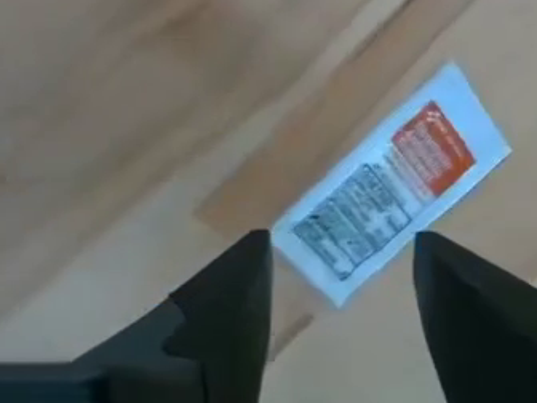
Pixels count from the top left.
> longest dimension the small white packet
6.1 centimeters
